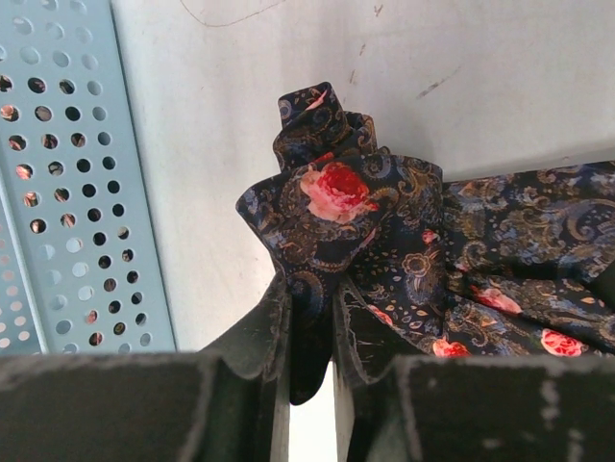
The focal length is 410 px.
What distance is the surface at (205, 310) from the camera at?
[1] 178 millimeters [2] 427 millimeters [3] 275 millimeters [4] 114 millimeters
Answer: [3] 275 millimeters
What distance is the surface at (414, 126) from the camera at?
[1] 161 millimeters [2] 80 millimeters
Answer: [1] 161 millimeters
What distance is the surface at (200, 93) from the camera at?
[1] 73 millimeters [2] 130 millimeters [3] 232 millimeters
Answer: [3] 232 millimeters
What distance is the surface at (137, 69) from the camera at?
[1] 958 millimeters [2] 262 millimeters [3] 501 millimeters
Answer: [2] 262 millimeters
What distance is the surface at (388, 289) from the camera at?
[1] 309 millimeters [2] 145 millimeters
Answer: [2] 145 millimeters
